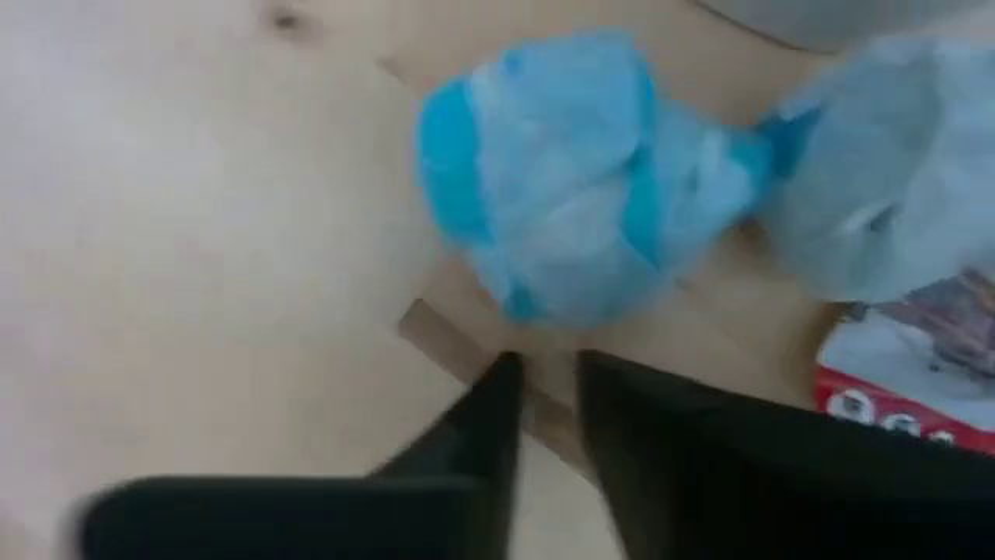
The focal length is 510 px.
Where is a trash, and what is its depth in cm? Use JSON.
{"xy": [588, 184], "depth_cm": 6.8}
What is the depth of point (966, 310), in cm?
9.1
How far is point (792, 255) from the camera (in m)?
0.090
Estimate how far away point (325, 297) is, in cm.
10.7
